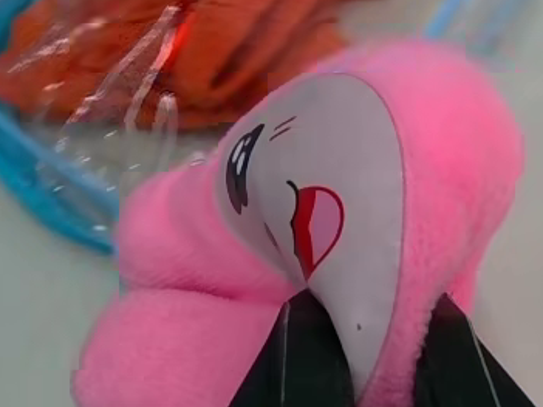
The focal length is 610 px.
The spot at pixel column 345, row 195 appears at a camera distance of 7.8cm.
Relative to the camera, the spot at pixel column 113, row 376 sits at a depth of 11.1cm.
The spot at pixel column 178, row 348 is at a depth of 11.1cm.
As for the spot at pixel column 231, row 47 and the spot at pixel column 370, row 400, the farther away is the spot at pixel column 231, row 47.
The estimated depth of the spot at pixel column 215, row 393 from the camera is 9.9cm.
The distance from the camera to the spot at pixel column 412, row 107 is 8.1cm.
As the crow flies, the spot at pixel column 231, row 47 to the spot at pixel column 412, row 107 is 15.8cm.
